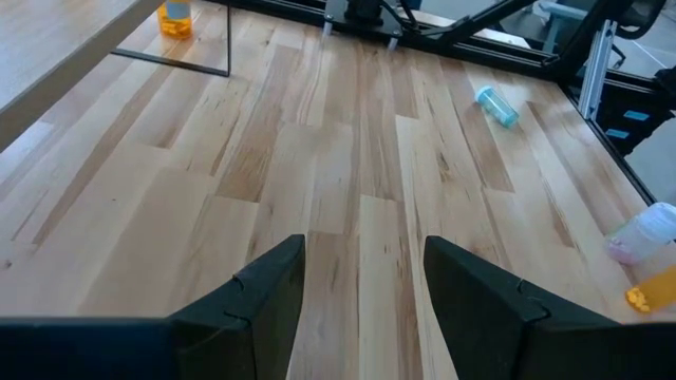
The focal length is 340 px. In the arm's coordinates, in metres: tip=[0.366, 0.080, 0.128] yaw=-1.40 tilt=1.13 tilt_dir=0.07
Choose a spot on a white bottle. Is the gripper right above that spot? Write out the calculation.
White bottle: at (646, 233)
Going straight down, the gripper lands: below the picture
Error right in the picture ≈ 0.296 m
Error up in the picture ≈ 0.126 m
Picture right, in the arm's axes = (cos(yaw), sin(yaw)) = (cos(-1.40), sin(-1.40)) = (0.170, -0.985)
Picture up, in the arm's axes = (-sin(yaw), cos(yaw)) = (0.985, 0.170)
Move = error right × picture right + error up × picture up = 0.296 × (0.170, -0.985) + 0.126 × (0.985, 0.170) = (0.174, -0.270) m
New position = tip + move = (0.366, 0.080) + (0.174, -0.270) = (0.540, -0.190) m
Length of the move = √(0.174² + (-0.270)²) = 0.321 m
Lined up (within 0.02 m)? 0.321 ≥ 0.02, so no
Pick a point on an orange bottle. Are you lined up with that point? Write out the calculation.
Orange bottle: at (174, 19)
Going straight down, the gripper lands: below the picture
Error right in the picture ≈ -0.199 m
Error up in the picture ≈ 0.387 m
Picture right, in the arm's axes = (cos(yaw), sin(yaw)) = (cos(-1.40), sin(-1.40)) = (0.170, -0.985)
Picture up, in the arm's axes = (-sin(yaw), cos(yaw)) = (0.985, 0.170)
Move = error right × picture right + error up × picture up = -0.199 × (0.170, -0.985) + 0.387 × (0.985, 0.170) = (0.347, 0.262) m
New position = tip + move = (0.366, 0.080) + (0.347, 0.262) = (0.713, 0.342) m
Length of the move = √(0.347² + 0.262²) = 0.435 m
Lined up (within 0.02 m)? 0.435 ≥ 0.02, so no
